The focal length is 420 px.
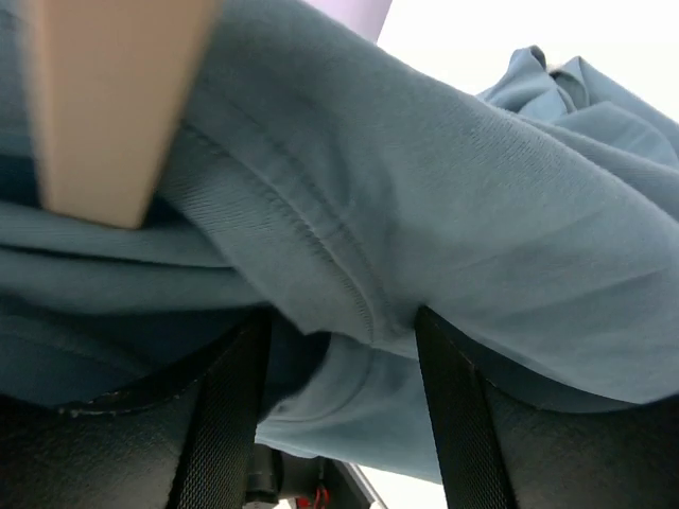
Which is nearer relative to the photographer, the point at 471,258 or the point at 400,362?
the point at 471,258

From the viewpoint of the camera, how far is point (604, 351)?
144mm

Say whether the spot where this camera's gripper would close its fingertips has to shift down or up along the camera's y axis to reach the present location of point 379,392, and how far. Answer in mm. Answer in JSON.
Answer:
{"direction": "down", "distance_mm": 32}

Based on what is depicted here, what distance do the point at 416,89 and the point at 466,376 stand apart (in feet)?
0.228

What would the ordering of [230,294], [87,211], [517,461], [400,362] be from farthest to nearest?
[400,362], [230,294], [87,211], [517,461]

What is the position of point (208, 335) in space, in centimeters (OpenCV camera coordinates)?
(-4.3, 2.3, 12.9)

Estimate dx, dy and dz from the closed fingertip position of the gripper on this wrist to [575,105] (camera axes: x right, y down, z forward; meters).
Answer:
(0.175, -0.137, 0.165)

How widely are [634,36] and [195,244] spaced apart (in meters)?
0.378

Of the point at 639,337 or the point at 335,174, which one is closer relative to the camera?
the point at 335,174

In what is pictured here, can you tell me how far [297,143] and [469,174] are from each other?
47mm

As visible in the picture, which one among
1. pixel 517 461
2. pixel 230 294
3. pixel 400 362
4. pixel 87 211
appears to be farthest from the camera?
pixel 400 362

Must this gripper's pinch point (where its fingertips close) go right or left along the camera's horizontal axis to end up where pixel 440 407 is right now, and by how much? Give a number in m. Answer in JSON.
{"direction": "right", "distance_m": 0.027}

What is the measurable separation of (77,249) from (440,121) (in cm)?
9.9

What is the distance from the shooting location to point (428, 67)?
1.695 ft

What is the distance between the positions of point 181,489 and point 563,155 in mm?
121

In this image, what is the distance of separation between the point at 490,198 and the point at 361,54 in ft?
0.169

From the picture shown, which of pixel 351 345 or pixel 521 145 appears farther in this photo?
pixel 351 345

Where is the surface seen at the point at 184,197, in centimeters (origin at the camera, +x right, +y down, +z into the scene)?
(-4.2, -1.6, 10.6)

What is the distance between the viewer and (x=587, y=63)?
1.105 feet

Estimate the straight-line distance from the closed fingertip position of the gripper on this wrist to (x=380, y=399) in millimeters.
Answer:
38

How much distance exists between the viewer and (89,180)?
90 mm

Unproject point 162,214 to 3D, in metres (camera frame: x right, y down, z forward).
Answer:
(-0.051, -0.013, 0.114)

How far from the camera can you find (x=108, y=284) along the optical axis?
113 millimetres

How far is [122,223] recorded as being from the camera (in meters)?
0.106

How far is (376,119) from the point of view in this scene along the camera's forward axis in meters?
0.106

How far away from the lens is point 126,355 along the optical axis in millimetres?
119

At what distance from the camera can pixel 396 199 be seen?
4.59 inches
